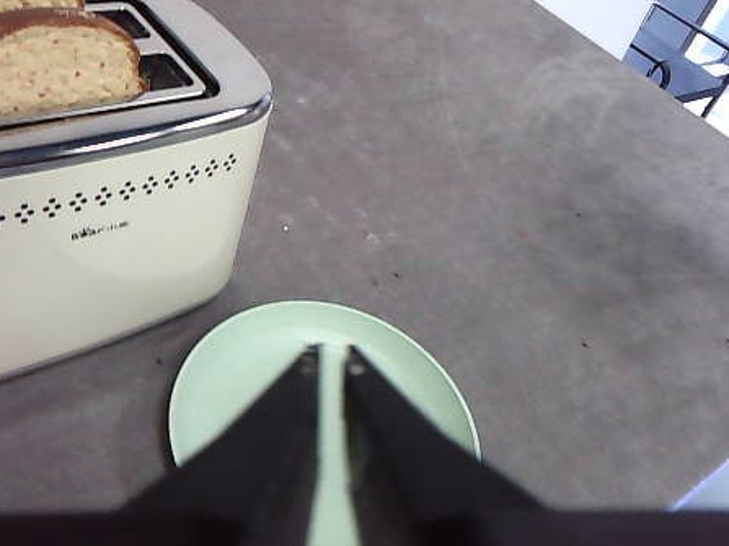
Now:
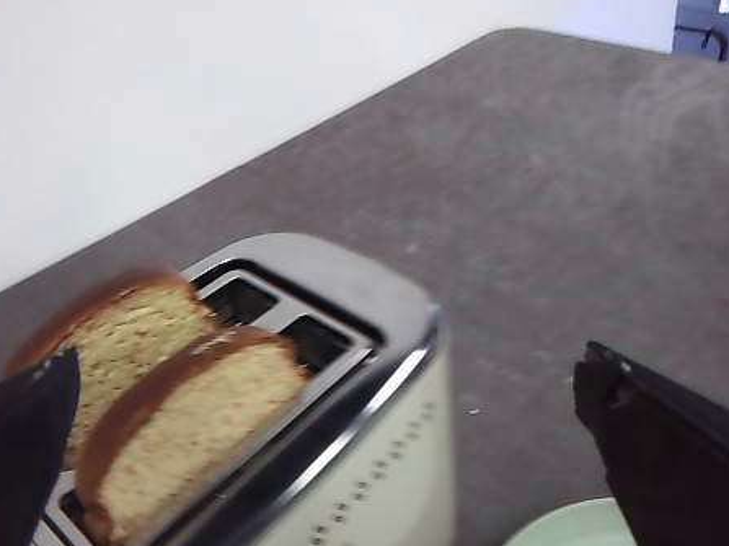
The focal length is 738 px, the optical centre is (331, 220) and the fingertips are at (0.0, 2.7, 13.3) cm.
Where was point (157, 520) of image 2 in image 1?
out of view
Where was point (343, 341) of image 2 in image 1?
[185, 82]
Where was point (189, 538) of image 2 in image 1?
out of view
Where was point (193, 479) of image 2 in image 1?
[19, 110]
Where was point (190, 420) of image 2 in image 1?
[35, 60]
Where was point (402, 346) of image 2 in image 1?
[229, 101]
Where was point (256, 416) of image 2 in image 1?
[89, 92]
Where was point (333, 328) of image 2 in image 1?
[182, 70]
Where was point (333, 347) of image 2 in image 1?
[175, 84]
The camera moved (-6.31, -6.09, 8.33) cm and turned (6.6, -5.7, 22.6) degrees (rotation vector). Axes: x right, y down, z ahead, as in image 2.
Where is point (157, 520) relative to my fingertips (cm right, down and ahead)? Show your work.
Same point in image 1: out of view, so can't triangulate
Estimated depth: about 28.7 cm
Right of the camera = (x - centre x) * depth / focal length = (157 - 331) * 28.7 / 738 = -6.8 cm
Down from the camera = (y - centre y) * depth / focal length = (520 - 220) * 28.7 / 738 = 11.7 cm
Offset = (right, down, depth) - fingertips = (-6.8, 11.7, 28.7) - (0.0, 2.7, 13.3) = (-6.8, 9.0, 15.4) cm
Would the fingertips close on that exact spot? no
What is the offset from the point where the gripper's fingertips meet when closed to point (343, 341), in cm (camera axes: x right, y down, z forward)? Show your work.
Same point in image 1: (185, 82)
Lens distortion: small
Corrected for the turn = (185, 82) rotated by (-6.6, 5.7, -22.6) degrees = (235, 218)
Disparity in y = 218 - 341 = -123 px
Pixels from centre = 218 - 220 = -2 px
Depth = (focal length * move down - pixels from centre * move ahead) / disparity = (738 * (-6.09) - (-2) * 8.33) / (-123) = (-4494.42 - (-16.66)) / (-123) = -4477.76 / (-123) = 36.4 cm
Right of the camera = (x - centre x) * depth / focal length = (343 - 331) * 36.4 / 738 = 0.6 cm
Down from the camera = (y - centre y) * depth / focal length = (341 - 220) * 36.4 / 738 = 6.0 cm
Offset = (right, down, depth) - fingertips = (0.6, 6.0, 36.4) - (0.0, 2.7, 13.3) = (0.6, 3.3, 23.1) cm
Would the fingertips close on that exact spot? no
